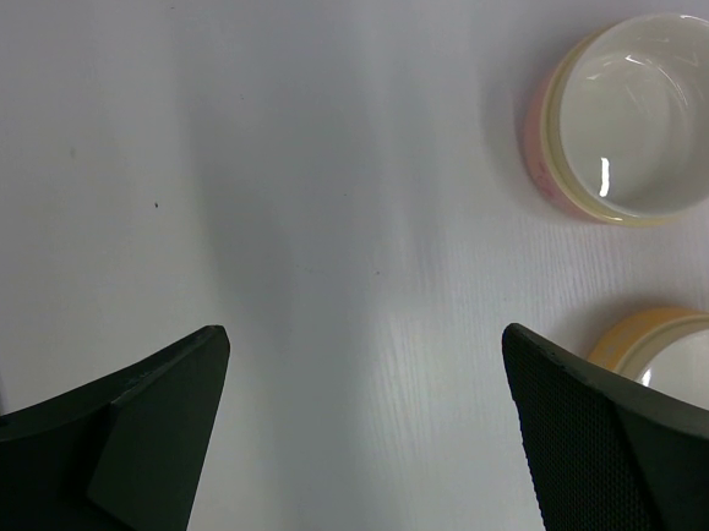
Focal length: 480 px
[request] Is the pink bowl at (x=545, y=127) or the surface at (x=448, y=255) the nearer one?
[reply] The pink bowl at (x=545, y=127)
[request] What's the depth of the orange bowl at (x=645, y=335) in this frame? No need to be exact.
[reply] About 0.28 meters
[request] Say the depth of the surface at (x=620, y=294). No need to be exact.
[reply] About 0.32 meters
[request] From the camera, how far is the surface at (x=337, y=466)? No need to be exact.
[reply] About 0.33 meters
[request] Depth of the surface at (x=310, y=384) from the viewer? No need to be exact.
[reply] About 0.32 meters
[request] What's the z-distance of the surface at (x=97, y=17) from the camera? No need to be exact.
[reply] About 0.30 meters
